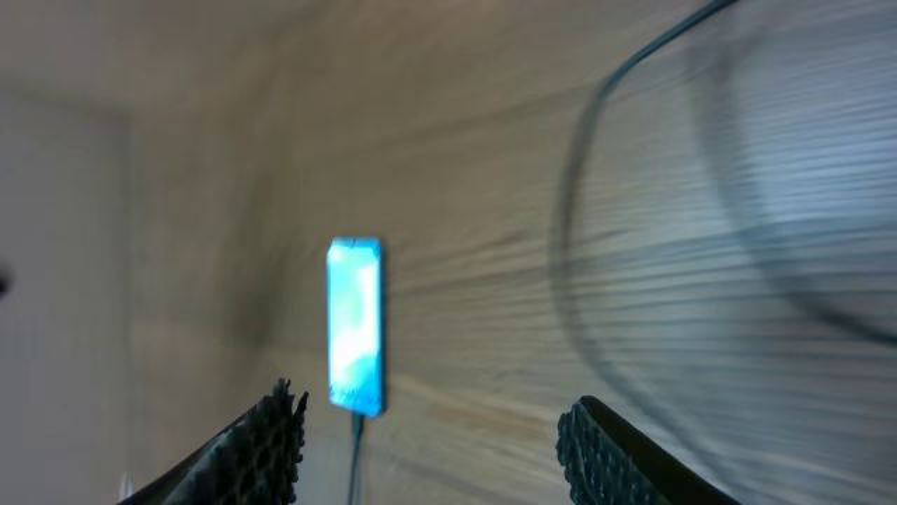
Input: From end to end, how long is the phone at pixel column 353, row 253?
Output: 16.2 cm
Input: Work out how far the phone at pixel column 353, row 253 is from the camera's viewpoint.
Output: 42.3 cm
